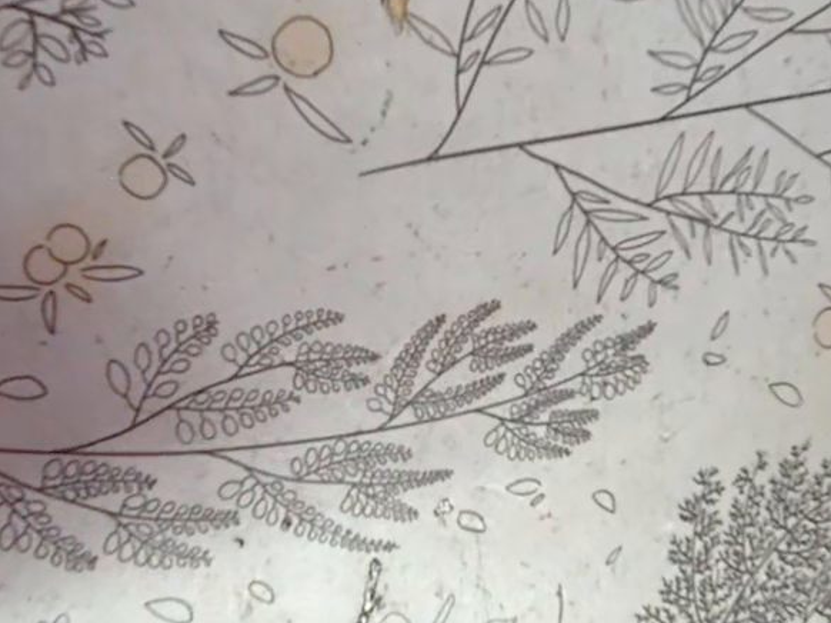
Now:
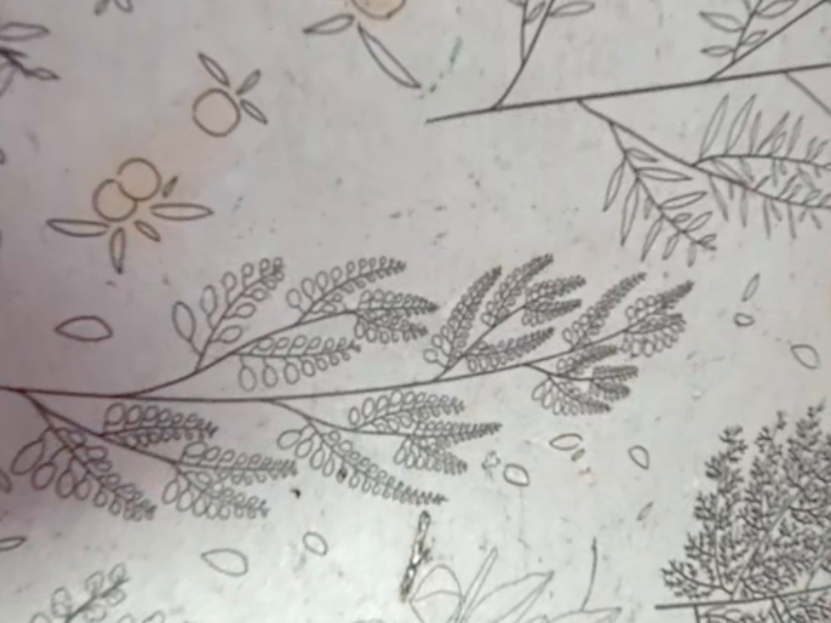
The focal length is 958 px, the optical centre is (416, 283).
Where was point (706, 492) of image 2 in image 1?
[680, 535]
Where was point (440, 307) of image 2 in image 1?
[382, 357]
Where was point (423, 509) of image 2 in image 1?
[373, 556]
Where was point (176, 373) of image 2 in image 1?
[112, 428]
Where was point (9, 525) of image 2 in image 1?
out of view
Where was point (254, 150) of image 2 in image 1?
[183, 211]
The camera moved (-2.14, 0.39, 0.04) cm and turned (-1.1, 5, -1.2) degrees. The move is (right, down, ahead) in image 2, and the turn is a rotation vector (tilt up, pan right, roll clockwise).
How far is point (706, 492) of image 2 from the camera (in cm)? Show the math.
Same point in image 1: (680, 535)
Lens distortion: small, but non-square pixels can throw off triangulation
Depth by eye ~ 17.3 cm
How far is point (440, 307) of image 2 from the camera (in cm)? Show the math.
Same point in image 1: (382, 357)
Lens distortion: small
With the camera's turn undone = (382, 357) rotated by (1.1, -5, 1.2) degrees = (297, 337)
Shift in x = 297 - 440 = -143 px
Pixels from centre = 297 - 416 = -119 px
Depth = (focal length * move right - pixels from centre * move ahead) / shift = (958 * (-2.14) - (-119) * 0.04) / (-143) = (-2050.12 - (-4.76)) / (-143) = -2045.36 / (-143) = 14.3 cm
